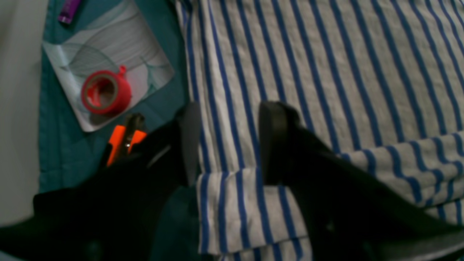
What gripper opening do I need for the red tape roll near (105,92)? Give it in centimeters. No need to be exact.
About 5cm, judging by the image.
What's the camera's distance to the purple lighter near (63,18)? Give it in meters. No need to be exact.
Estimated at 0.23m.
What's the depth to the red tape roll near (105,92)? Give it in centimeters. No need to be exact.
Approximately 22cm.
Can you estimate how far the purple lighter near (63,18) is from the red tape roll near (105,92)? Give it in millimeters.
~112mm
